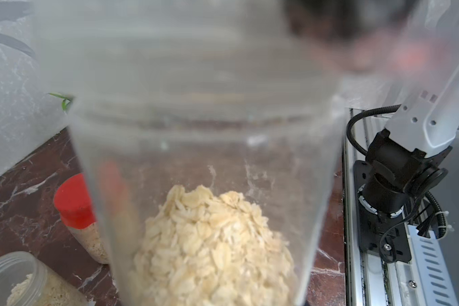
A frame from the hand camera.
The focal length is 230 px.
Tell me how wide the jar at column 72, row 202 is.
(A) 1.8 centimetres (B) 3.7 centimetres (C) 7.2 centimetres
(B) 3.7 centimetres
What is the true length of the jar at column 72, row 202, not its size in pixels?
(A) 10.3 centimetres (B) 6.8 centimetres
(A) 10.3 centimetres
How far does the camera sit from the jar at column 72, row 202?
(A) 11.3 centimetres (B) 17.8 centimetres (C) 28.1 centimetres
(C) 28.1 centimetres
